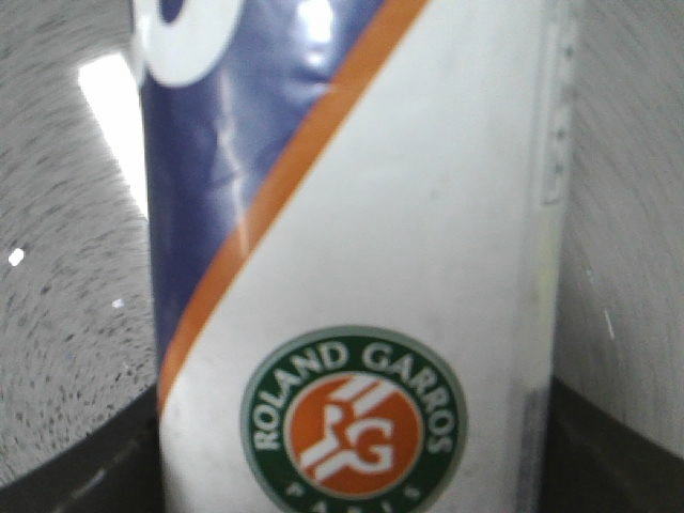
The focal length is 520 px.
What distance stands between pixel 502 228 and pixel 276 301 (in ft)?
0.104

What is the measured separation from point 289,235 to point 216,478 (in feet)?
0.123

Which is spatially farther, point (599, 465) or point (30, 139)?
point (30, 139)

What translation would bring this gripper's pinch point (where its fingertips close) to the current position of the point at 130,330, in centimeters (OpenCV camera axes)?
(-8.2, 0.1, 8.5)

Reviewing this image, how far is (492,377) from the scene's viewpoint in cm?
7.6

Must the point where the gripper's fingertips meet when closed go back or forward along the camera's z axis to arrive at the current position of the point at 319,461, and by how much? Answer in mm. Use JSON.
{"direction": "back", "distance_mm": 45}

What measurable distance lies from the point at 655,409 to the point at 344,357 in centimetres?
20.2

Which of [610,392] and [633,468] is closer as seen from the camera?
[633,468]

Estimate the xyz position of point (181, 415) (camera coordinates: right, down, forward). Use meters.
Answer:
(-0.023, 0.025, 0.077)

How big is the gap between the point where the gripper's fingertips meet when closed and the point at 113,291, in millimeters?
123

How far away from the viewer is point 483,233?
69 mm

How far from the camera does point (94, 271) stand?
0.657ft

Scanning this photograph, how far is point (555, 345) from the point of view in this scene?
21.3cm

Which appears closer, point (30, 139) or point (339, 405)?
point (339, 405)

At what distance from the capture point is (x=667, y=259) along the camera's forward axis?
21.5cm

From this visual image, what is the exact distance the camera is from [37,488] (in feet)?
0.221

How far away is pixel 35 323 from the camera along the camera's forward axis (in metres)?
0.199

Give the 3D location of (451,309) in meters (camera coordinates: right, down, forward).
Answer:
(0.015, 0.009, 0.070)

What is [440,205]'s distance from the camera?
2.64 inches

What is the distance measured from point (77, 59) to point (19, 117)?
0.030 meters

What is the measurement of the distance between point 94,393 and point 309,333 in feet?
0.544

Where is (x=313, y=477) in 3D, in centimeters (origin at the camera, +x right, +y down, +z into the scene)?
(-0.3, 3.2, 7.2)

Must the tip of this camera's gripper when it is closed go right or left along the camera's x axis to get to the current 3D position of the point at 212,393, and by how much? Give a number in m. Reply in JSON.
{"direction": "left", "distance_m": 0.020}

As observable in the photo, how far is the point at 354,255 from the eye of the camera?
6.7 centimetres

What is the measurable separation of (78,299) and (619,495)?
190 mm
